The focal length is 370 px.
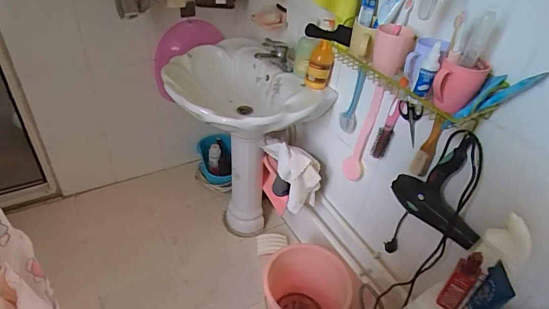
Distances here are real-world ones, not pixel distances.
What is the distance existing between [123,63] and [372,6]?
0.981m

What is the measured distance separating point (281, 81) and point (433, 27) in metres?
0.500

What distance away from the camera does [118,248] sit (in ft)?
5.384

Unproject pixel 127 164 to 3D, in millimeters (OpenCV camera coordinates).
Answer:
(-725, 47, 1821)

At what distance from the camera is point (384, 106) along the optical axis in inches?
40.67

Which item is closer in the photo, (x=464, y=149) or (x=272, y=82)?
(x=464, y=149)

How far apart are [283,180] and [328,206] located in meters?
0.237

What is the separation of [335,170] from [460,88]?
629 millimetres

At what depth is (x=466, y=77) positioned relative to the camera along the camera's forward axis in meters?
0.741

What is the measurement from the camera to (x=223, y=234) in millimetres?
1737

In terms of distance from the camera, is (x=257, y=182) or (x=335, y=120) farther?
(x=257, y=182)

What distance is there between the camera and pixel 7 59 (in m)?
1.319

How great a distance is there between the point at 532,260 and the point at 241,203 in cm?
105.3

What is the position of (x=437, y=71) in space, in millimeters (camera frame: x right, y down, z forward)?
(328, -167, 744)

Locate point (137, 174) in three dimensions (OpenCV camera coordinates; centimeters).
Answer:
(-70.2, 10.2, 189.0)

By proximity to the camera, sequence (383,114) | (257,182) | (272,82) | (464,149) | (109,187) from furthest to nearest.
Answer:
(109,187) → (257,182) → (272,82) → (383,114) → (464,149)

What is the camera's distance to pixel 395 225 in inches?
45.49

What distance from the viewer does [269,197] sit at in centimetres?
169.3

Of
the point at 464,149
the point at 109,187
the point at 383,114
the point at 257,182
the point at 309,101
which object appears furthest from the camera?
the point at 109,187

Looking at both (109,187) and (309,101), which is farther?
(109,187)

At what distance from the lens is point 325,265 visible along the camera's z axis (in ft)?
4.539

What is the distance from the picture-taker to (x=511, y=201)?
84.4cm

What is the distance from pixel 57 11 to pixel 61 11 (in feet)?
0.036
